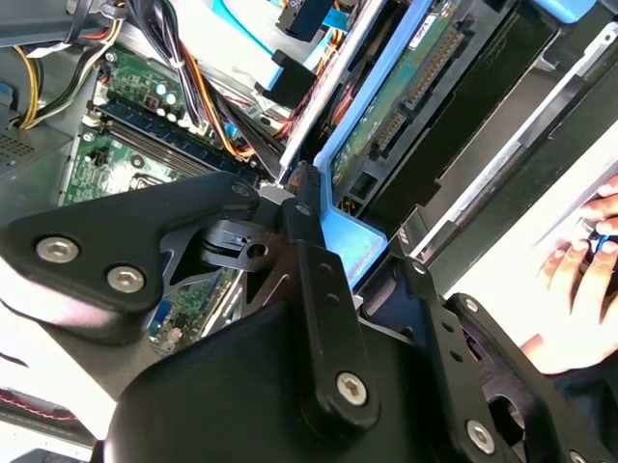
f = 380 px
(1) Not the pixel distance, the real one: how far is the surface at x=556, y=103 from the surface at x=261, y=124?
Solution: 18.0 cm
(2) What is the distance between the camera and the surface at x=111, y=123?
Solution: 31.1 cm
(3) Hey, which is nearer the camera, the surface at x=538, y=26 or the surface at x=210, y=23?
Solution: The surface at x=538, y=26
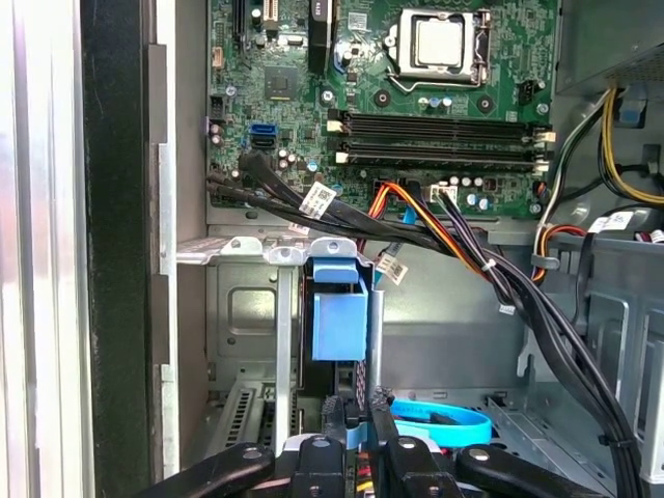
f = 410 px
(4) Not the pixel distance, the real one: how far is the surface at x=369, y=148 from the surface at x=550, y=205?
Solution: 13.8 cm
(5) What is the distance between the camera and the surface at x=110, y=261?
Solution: 13.2 cm
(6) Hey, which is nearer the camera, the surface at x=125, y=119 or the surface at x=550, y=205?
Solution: The surface at x=125, y=119
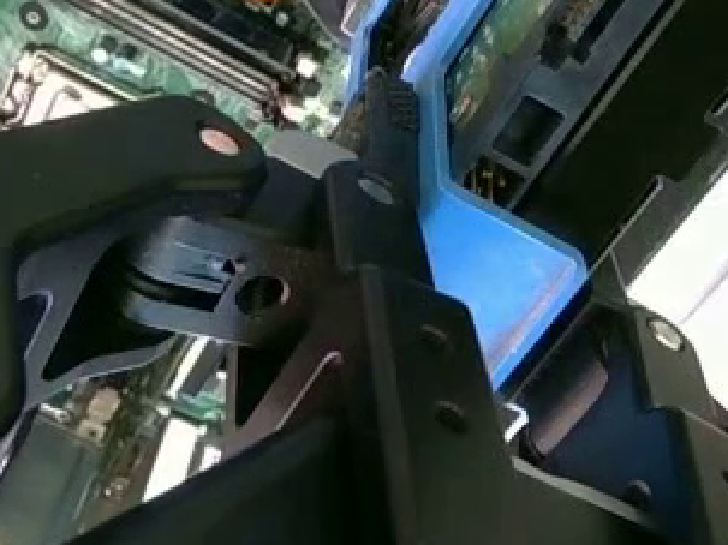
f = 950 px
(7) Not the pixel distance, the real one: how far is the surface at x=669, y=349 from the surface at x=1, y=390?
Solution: 8.4 cm
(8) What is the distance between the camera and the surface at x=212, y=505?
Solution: 7.2 cm
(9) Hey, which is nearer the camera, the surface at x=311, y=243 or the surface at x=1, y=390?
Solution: The surface at x=1, y=390
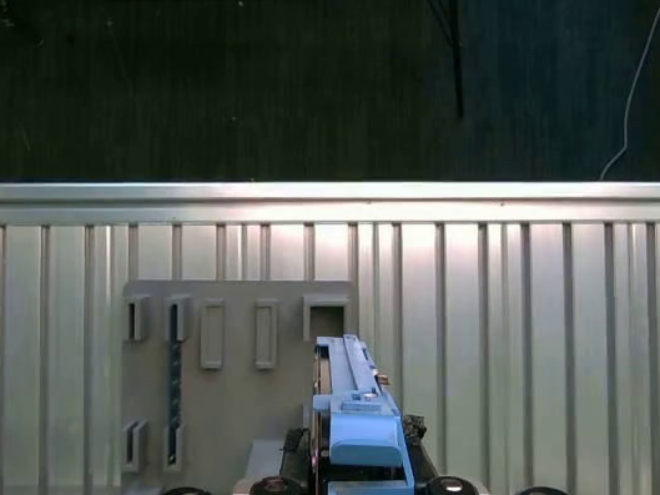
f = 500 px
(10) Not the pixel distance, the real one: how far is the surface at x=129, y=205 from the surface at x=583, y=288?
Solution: 42.1 cm
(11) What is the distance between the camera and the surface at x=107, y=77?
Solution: 123.5 cm
